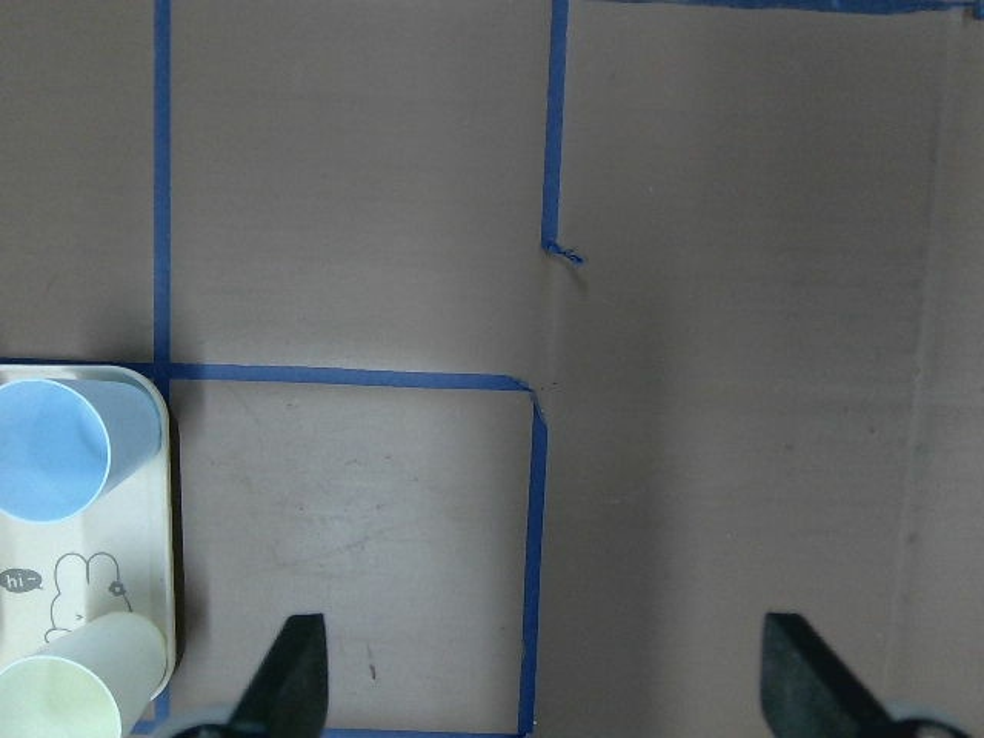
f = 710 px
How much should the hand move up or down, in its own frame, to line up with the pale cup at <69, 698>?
down 18 centimeters
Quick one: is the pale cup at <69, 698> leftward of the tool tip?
yes
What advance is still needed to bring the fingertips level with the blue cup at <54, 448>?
27 centimeters
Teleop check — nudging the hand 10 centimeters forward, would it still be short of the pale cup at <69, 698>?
yes
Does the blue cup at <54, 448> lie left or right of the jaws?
left
